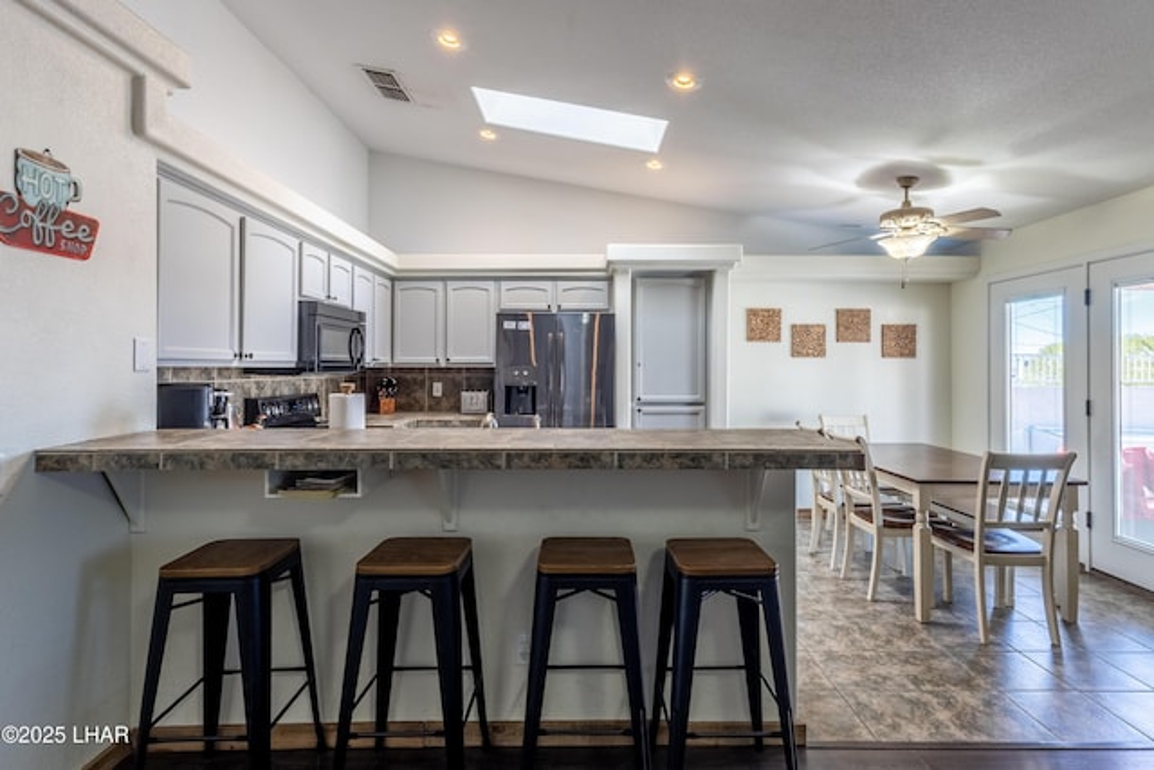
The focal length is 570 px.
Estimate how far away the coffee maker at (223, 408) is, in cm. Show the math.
Opposite edges: (222, 388), (221, 428)
True size ~ 19.3 cm
Size in the image = sqrt((222 - 221)**2 + (428 - 388)**2) = 40 px
Depth = focal length * true size / size in the image = 570 * 19.3 / 40 = 275.0 cm
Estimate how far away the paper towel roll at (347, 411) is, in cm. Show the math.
Opposite edges: (328, 411), (366, 411)
True size ~ 14.5 cm
Size in the image = 366 - 328 = 38 px
Depth = focal length * true size / size in the image = 570 * 14.5 / 38 = 217.5 cm
